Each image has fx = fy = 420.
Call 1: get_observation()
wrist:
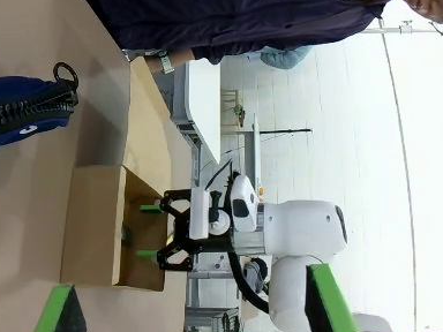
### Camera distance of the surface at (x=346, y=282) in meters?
4.088 metres

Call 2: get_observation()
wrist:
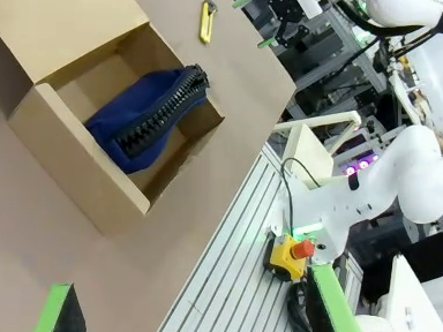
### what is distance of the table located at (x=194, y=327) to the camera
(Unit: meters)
0.698 metres

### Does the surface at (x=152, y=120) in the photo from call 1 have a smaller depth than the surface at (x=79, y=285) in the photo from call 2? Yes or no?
No

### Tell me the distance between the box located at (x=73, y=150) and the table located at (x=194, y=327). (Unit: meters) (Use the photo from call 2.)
0.424 metres

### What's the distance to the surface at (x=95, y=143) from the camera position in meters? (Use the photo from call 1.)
0.698 metres

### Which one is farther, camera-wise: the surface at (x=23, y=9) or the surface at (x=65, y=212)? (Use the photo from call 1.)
The surface at (x=65, y=212)

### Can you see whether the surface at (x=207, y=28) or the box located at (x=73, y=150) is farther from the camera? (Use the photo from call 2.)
The surface at (x=207, y=28)

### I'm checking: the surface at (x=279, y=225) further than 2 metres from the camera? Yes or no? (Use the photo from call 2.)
No

